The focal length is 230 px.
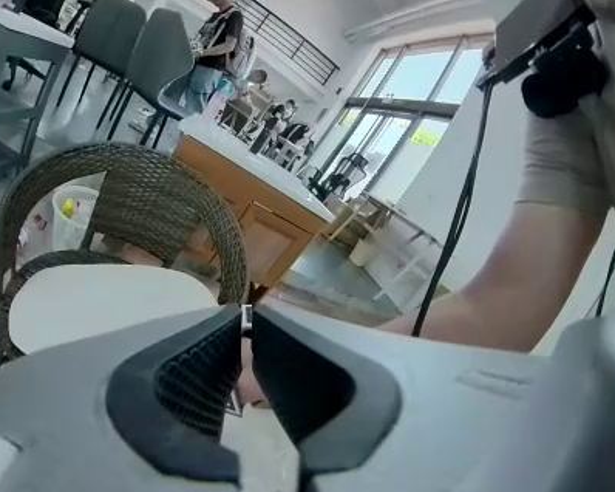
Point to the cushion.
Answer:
[98, 302]

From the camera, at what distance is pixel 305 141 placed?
5.266 m

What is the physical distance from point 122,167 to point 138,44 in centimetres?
93.1

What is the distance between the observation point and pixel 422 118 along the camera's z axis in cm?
356.6

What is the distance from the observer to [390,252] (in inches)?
102.87

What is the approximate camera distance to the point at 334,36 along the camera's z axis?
479.1 cm

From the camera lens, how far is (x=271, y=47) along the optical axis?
180.66 inches

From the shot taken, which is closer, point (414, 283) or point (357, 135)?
point (414, 283)

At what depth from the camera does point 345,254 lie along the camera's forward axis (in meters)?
2.879

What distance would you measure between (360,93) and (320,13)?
2.505 m

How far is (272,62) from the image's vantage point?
4809 millimetres

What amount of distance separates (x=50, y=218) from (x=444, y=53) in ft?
19.723

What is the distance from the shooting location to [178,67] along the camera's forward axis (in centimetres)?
69.1

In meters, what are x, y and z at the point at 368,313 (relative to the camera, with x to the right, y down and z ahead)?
(0.516, 0.569, 2.023)

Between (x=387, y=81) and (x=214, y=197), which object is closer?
(x=214, y=197)

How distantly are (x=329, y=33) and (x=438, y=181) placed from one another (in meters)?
5.237

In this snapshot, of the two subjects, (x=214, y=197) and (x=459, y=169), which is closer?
(x=214, y=197)

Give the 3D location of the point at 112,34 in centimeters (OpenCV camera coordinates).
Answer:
(-103.6, -112.7, 64.5)
